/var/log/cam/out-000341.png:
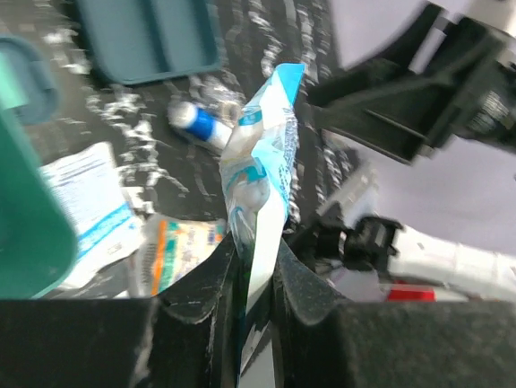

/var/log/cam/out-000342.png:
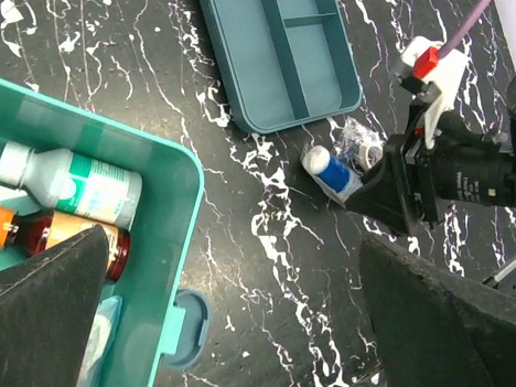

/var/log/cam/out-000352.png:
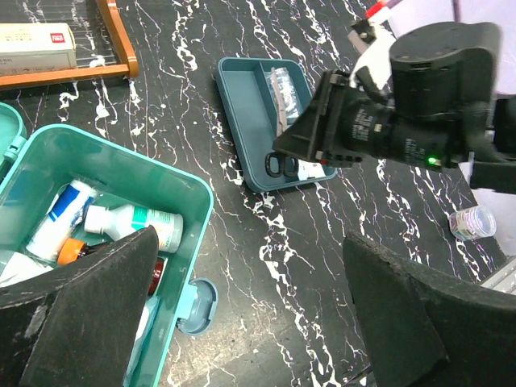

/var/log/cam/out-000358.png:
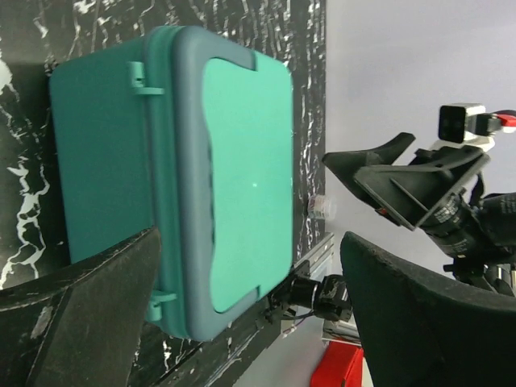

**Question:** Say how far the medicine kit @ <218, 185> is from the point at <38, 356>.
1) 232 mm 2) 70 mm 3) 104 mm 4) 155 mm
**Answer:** 4

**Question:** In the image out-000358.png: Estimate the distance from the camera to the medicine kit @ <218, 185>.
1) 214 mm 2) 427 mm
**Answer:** 1

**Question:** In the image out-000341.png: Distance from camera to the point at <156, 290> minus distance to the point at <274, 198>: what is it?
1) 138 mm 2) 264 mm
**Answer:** 2

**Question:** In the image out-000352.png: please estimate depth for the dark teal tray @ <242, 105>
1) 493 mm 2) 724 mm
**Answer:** 1

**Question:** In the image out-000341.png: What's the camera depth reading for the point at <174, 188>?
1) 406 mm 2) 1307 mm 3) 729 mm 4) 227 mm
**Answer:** 1

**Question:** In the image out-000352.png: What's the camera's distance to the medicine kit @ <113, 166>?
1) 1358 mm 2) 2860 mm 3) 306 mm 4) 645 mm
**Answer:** 3

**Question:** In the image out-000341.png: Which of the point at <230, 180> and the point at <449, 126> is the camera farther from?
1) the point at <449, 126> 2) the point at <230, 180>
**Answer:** 1

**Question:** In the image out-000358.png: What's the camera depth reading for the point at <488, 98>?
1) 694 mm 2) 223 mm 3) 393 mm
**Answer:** 1

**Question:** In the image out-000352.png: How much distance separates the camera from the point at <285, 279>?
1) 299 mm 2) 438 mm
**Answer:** 2

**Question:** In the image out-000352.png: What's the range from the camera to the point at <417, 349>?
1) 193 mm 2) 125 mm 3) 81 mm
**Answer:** 3

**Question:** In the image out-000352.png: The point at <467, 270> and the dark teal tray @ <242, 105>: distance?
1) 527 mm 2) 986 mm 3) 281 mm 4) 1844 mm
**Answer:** 1

